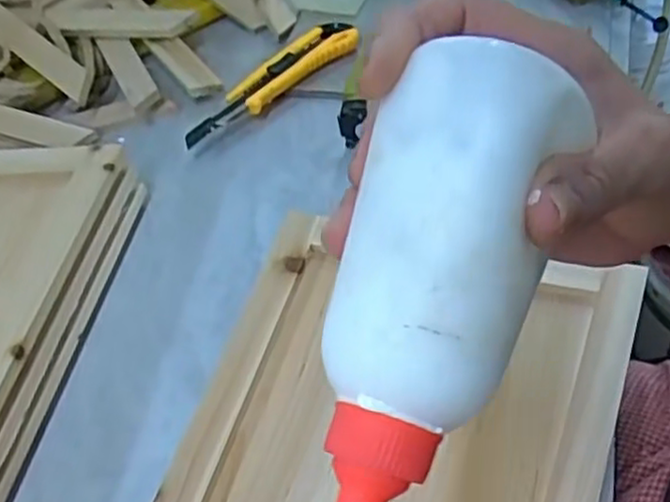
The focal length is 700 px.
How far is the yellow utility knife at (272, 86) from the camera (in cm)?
62.2
